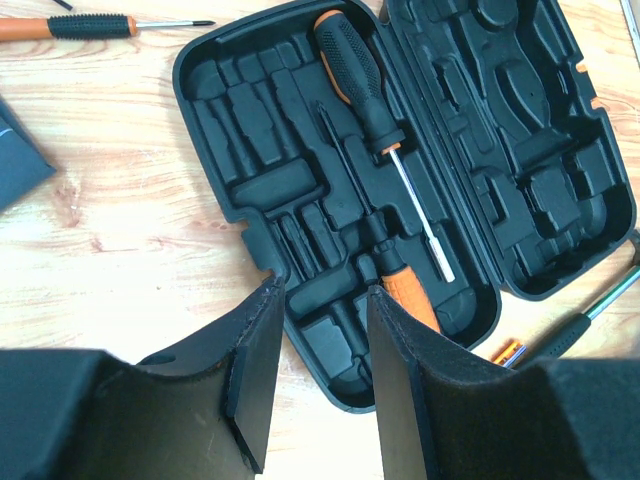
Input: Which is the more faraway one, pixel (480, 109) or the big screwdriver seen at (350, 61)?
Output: pixel (480, 109)
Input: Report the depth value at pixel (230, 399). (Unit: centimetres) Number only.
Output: 7.0
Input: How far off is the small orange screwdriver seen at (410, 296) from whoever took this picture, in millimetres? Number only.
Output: 256
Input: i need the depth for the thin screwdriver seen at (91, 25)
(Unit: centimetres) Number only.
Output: 23.0
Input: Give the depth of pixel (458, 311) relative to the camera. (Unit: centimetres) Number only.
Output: 28.8
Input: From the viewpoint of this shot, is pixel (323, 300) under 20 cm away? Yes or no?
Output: no
